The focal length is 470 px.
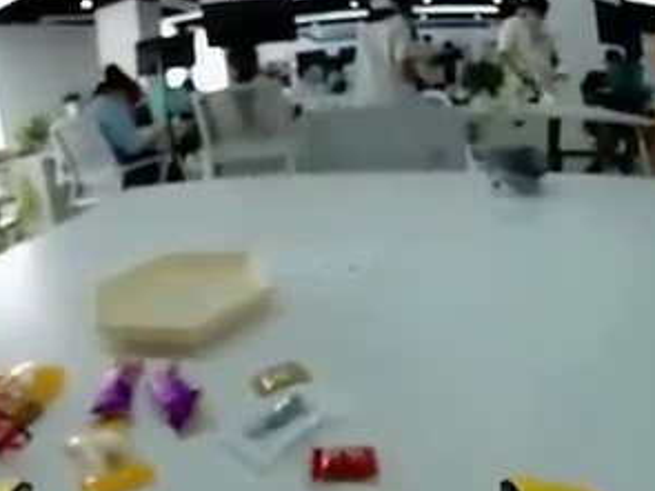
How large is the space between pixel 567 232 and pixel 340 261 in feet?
1.182

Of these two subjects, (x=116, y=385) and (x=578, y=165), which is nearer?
(x=116, y=385)

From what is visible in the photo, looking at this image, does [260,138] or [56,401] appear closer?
[56,401]

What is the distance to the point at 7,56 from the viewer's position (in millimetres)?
4474

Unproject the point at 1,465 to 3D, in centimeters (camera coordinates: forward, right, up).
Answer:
(27.1, -25.0, -17.2)

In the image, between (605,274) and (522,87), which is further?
(522,87)

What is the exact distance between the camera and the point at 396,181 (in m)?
1.038

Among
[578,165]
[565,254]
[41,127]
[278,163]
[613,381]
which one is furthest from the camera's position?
[578,165]

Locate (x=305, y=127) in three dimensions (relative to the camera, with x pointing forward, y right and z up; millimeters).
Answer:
(1250, -56, 320)

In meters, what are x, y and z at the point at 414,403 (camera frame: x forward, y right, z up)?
(0.342, 0.068, -0.119)

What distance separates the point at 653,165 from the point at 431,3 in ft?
13.069

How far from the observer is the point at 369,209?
84.2cm

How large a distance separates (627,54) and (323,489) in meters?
4.329

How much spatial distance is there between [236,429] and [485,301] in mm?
300

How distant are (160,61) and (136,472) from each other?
13.351ft

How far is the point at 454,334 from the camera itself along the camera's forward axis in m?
0.430

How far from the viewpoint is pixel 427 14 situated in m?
5.936

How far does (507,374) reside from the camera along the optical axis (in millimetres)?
364

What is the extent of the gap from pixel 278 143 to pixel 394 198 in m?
1.455

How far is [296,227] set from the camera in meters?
0.782

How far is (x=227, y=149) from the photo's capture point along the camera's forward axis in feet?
7.392

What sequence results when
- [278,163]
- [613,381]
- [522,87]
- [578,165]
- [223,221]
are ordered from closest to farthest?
[613,381] < [223,221] < [278,163] < [522,87] < [578,165]

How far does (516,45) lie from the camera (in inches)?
129.58
